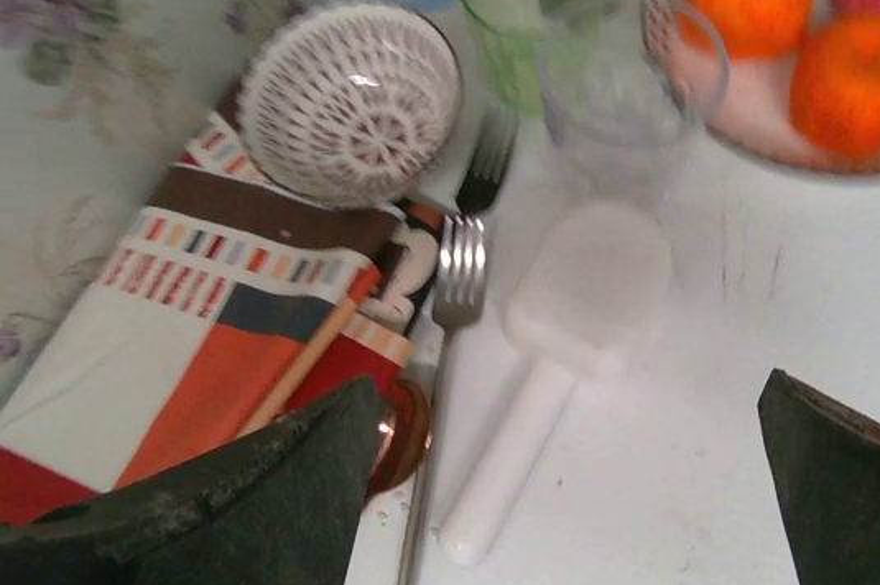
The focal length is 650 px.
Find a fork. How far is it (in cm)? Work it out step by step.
Pixel: (490, 158)
Edges: (471, 214), (506, 109)
Span in pixels = √((506 − 471)² + (214 − 109)²) = 111 px
Physical span ≈ 6.4 cm
Depth = focal length × physical span / span in pixels = 650 × 6.4 / 111 = 37.5 cm
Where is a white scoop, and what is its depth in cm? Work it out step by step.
Pixel: (586, 301)
Edges: (446, 551), (638, 212)
Span in pixels = √((638 − 446)² + (551 − 212)²) = 390 px
Physical span ≈ 17.9 cm
Depth = focal length × physical span / span in pixels = 650 × 17.9 / 390 = 29.8 cm
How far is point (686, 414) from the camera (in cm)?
31.1
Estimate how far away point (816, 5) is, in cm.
36.7
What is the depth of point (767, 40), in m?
0.34
